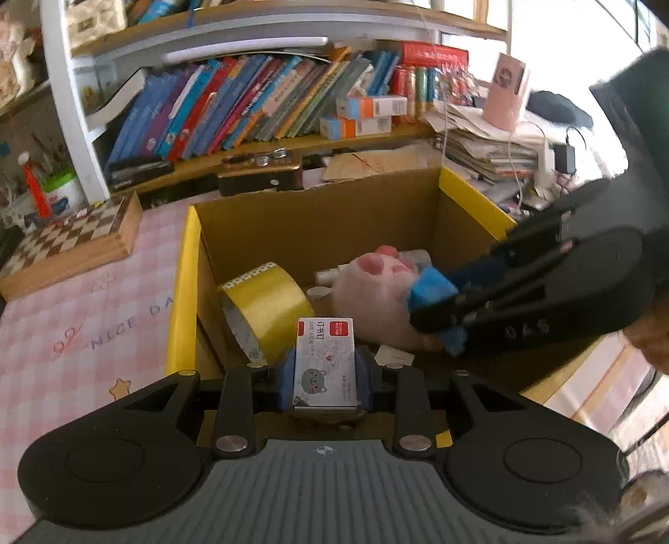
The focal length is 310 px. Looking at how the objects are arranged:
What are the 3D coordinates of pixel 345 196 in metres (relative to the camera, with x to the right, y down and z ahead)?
(0.020, -0.072, 0.266)

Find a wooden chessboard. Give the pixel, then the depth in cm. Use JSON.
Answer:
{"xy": [71, 239], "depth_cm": 35.8}

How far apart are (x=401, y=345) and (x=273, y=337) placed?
0.10m

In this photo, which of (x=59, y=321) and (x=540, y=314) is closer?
(x=540, y=314)

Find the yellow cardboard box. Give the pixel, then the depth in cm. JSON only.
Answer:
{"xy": [182, 293], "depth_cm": 16.4}

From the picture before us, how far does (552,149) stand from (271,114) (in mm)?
583

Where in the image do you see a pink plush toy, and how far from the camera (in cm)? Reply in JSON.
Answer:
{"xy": [376, 306], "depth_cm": 22.5}

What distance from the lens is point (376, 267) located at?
22.4cm

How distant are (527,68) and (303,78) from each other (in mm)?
450

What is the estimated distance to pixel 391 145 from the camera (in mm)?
618

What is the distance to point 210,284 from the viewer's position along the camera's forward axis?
0.26 m

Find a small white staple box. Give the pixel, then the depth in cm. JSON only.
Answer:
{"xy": [325, 362], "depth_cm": 13.8}

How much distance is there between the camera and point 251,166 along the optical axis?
0.45 meters

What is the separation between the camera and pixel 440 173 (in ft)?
0.91

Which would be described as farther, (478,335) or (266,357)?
(266,357)

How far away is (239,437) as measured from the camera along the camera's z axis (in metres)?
0.06

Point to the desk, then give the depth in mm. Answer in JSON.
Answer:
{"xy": [84, 318], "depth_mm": 302}

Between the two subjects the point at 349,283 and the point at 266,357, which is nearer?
the point at 266,357

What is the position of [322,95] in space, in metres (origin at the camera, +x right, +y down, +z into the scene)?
(-0.002, -0.373, 0.560)

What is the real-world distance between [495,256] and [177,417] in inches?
7.22

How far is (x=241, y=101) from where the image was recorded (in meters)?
0.52

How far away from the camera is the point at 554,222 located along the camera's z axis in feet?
0.46
